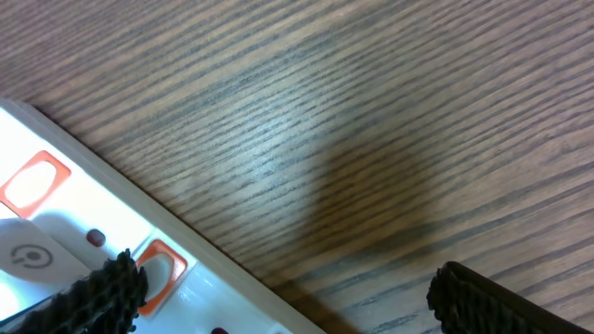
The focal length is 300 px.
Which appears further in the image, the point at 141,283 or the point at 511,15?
the point at 511,15

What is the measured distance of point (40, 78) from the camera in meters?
0.13

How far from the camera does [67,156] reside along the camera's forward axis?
0.11m

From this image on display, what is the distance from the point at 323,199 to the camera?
122mm

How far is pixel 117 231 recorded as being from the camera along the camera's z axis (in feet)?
0.35

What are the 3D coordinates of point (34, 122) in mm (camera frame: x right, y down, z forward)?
(-102, -17, 117)

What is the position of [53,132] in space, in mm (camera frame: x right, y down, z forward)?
(-97, -13, 120)

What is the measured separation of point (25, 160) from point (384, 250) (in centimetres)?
13.9

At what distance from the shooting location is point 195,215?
0.415 feet

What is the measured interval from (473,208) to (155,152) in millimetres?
132

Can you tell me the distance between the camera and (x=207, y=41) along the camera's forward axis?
0.12 meters

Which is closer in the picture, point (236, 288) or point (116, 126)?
point (236, 288)

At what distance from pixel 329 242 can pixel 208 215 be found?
52mm

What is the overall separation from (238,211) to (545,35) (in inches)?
5.45

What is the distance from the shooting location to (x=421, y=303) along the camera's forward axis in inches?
4.72

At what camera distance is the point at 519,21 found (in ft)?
0.38
